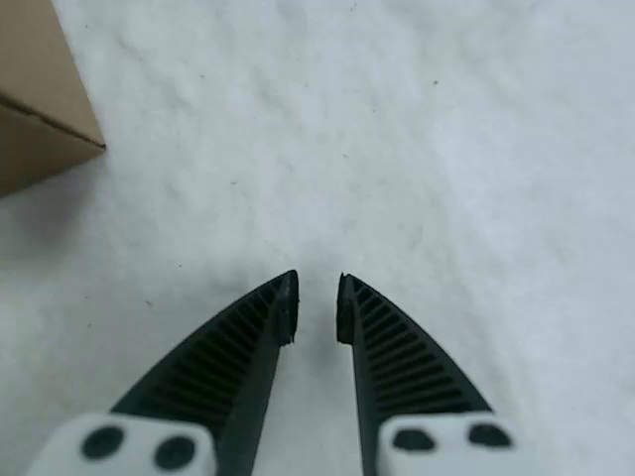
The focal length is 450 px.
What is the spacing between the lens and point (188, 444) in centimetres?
7.1

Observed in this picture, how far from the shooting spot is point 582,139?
5.94 inches

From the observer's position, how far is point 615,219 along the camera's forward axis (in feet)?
0.487

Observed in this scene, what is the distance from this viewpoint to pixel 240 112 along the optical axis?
0.158m

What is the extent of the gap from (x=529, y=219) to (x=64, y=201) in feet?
0.529

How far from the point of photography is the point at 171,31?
0.532 ft

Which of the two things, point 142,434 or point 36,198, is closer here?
point 142,434

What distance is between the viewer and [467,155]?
0.500 ft

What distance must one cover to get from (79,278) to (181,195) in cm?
4.6

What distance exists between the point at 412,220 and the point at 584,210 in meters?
0.057

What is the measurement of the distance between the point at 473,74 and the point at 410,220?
55mm

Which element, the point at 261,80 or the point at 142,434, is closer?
the point at 142,434

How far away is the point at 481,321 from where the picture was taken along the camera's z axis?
147mm

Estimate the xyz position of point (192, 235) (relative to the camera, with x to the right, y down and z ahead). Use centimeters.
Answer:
(-4.6, -0.1, 15.6)

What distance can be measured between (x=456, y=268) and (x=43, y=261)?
144mm

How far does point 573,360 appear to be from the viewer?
0.145m

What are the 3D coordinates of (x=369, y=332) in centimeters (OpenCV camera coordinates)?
(1.1, 2.3, 10.9)

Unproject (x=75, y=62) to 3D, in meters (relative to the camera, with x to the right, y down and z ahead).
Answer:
(-0.091, -0.064, 0.163)

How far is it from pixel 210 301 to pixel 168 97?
2.92 inches

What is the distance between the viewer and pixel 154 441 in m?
0.069

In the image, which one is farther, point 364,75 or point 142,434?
point 364,75
